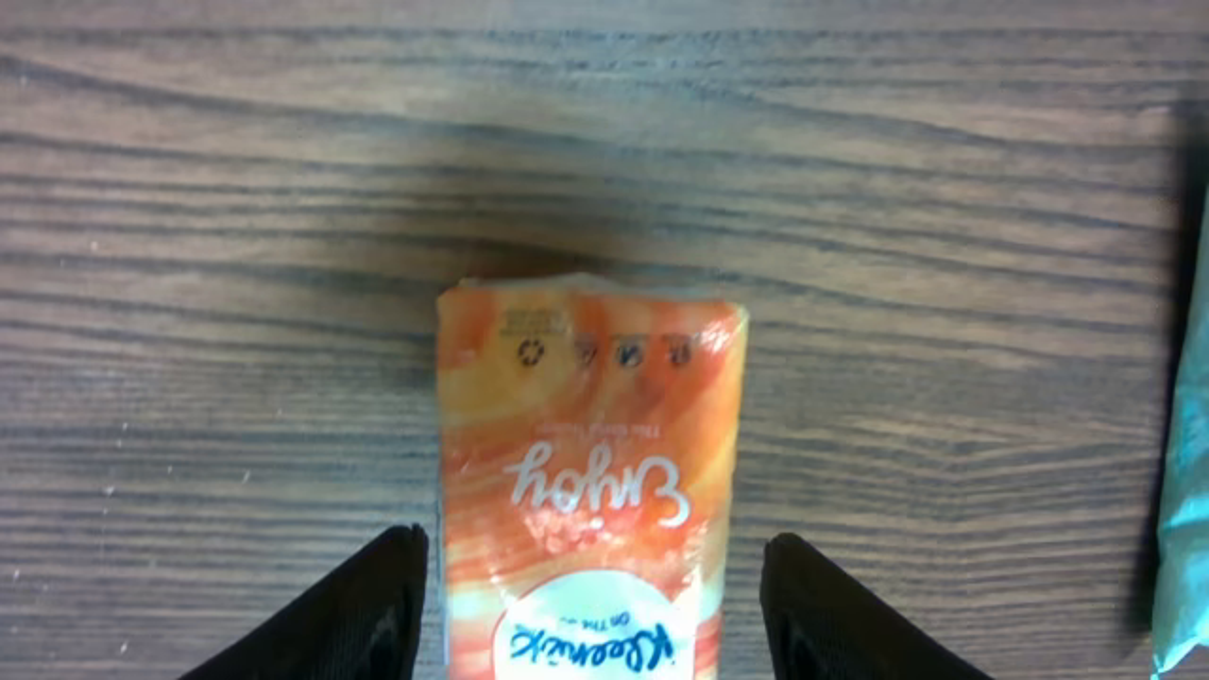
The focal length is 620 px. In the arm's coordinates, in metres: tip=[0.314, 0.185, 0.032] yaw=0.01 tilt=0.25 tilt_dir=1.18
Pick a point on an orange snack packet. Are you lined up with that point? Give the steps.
Orange snack packet: at (590, 369)
Spot straight below the gripper: (596, 553)
Gap right in the image ≈ -0.001 m
Gap up in the image ≈ 0.030 m
Image right, in the arm's axes = (cos(yaw), sin(yaw)) = (cos(0.01), sin(0.01)) = (1.000, 0.010)
Image up, in the arm's axes = (-sin(yaw), cos(yaw)) = (-0.010, 1.000)
Move = gap right * image right + gap up * image up = -0.001 * (1.000, 0.010) + 0.030 * (-0.010, 1.000) = (-0.001, 0.030) m
Goal = tip + move = (0.314, 0.185) + (-0.001, 0.030) = (0.313, 0.215) m
Distance to move = sqrt((-0.001)^2 + 0.030^2) = 0.030 m
Lined up (within 0.02 m)? 0.030 >= 0.02, so no
